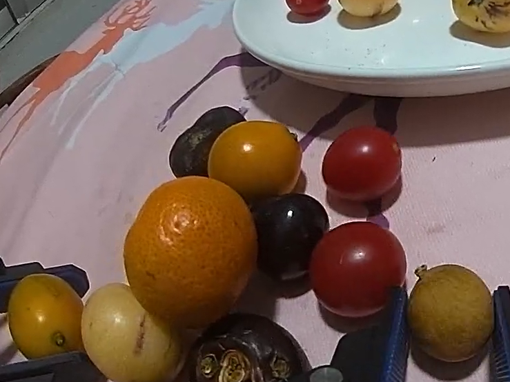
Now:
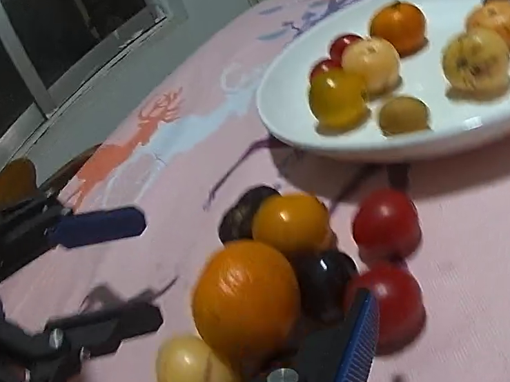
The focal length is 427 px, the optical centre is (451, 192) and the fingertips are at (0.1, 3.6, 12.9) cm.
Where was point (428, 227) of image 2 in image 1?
[415, 178]
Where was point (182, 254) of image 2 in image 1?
[128, 180]
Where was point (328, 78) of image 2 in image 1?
out of view
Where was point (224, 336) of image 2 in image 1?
[160, 298]
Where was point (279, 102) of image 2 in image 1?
[258, 15]
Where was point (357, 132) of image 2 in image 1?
[342, 57]
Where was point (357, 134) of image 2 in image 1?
[343, 58]
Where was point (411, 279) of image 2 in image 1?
[393, 240]
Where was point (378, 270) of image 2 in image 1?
[354, 224]
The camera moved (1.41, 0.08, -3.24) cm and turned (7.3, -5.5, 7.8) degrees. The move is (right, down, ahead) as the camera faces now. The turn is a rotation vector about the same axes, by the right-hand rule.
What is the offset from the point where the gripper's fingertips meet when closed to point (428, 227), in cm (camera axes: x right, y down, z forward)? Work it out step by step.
Match in image 1: (415, 178)
Lens distortion: small
Without the rotation = (415, 178) rotated by (-7.3, 5.5, -7.8) degrees = (458, 235)
Shift in x = 458 - 428 = 30 px
Pixels from centre = 458 - 451 = 7 px
Depth = (focal length * move right - pixels from centre * move ahead) / shift = (427 * 1.41 - 7 * (-3.24)) / 30 = (602.07 - (-22.68)) / 30 = 624.75 / 30 = 20.8 cm
Right of the camera = (x - centre x) * depth / focal length = (428 - 451) * 20.8 / 427 = -1.1 cm
Down from the camera = (y - centre y) * depth / focal length = (227 - 192) * 20.8 / 427 = 1.7 cm
Offset = (right, down, depth) - fingertips = (-1.1, 1.7, 20.8) - (0.1, 3.6, 12.9) = (-1.2, -1.9, 7.9) cm
Is that point where the fingertips would close? no
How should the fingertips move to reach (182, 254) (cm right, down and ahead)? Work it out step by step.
Match in image 1: (128, 180)
Lens distortion: too large to triangulate
Depth: about 23.0 cm
Right of the camera: about -17.1 cm
Down from the camera: about 4.0 cm
Offset = (right, down, depth) - fingertips = (-17.1, 4.0, 23.0) - (0.1, 3.6, 12.9) = (-17.2, 0.4, 10.1) cm
Is that point where the fingertips would close? no
